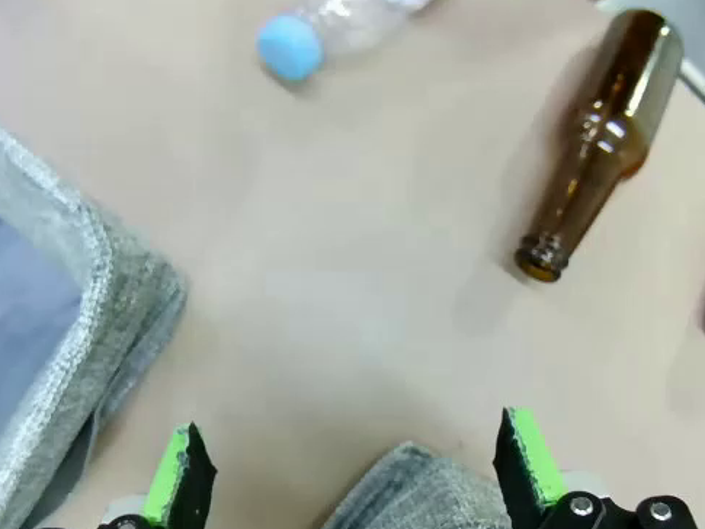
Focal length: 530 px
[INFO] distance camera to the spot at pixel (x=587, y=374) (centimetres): 27.2
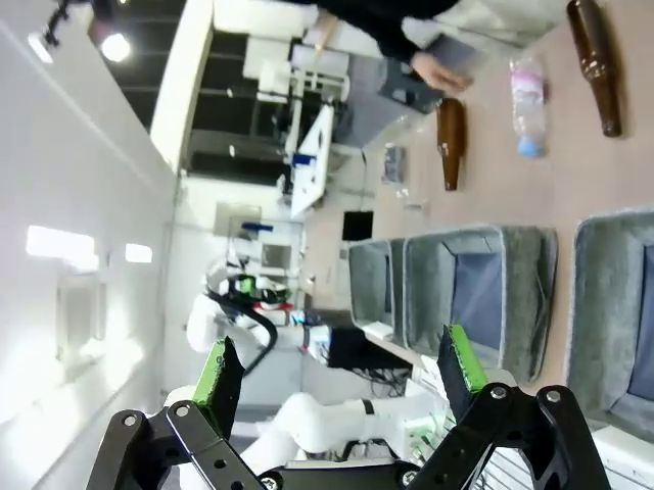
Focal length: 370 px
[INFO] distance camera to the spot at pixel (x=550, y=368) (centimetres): 43.1
